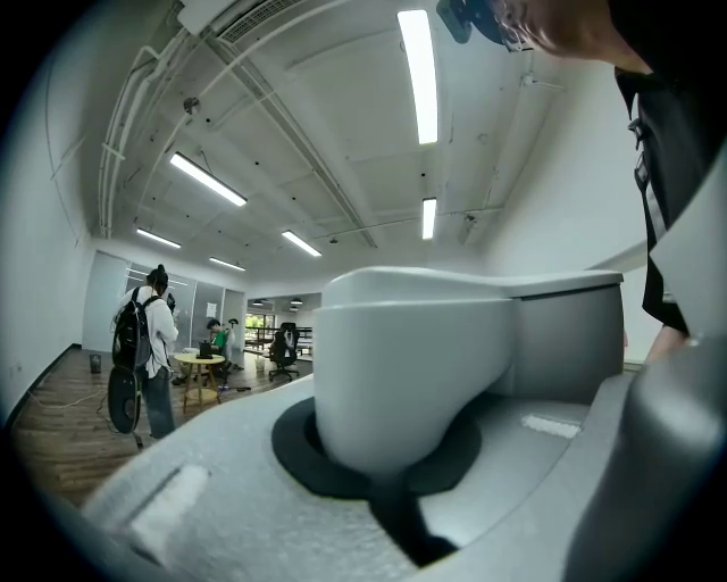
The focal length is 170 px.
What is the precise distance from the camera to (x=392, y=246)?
4.392 meters

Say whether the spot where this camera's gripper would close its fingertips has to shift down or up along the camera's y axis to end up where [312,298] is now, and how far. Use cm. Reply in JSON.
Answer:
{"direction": "down", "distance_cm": 30.6}

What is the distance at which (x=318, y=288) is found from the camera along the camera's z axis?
15.750ft

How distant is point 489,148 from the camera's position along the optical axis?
5.022 ft

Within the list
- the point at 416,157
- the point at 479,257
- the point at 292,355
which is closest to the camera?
the point at 416,157

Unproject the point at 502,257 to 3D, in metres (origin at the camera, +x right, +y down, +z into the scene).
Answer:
(2.431, -0.531, 2.621)

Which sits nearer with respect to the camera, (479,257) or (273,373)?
(273,373)

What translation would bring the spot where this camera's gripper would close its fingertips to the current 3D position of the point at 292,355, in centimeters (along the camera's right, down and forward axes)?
(-140.0, 121.5, 281.1)

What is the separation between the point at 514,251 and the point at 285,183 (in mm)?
3898

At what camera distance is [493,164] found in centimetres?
173.9

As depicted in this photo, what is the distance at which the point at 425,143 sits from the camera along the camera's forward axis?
66.92 inches

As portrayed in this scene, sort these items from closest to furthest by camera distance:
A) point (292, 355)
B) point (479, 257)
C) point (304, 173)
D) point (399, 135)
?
point (399, 135)
point (304, 173)
point (292, 355)
point (479, 257)

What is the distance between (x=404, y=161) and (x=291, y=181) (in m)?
1.832

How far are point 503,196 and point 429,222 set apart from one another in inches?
50.56

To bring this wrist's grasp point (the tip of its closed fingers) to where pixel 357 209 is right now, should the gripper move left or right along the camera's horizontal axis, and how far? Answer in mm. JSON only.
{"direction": "left", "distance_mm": 200}

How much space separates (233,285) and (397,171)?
18.559ft

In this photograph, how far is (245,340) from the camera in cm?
476.1

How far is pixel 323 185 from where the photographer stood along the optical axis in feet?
8.601

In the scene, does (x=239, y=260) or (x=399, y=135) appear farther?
(x=239, y=260)

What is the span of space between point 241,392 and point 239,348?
3.587 metres

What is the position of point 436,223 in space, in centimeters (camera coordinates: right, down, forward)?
(144.9, -133.5, 335.7)

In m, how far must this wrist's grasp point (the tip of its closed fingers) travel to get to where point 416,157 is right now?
2.627

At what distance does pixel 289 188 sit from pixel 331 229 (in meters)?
1.488

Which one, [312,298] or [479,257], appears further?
[312,298]

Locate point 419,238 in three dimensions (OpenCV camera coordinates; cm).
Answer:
(131.3, -123.3, 416.4)

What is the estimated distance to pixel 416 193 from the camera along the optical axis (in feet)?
8.679

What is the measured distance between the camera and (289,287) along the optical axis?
5.096 metres
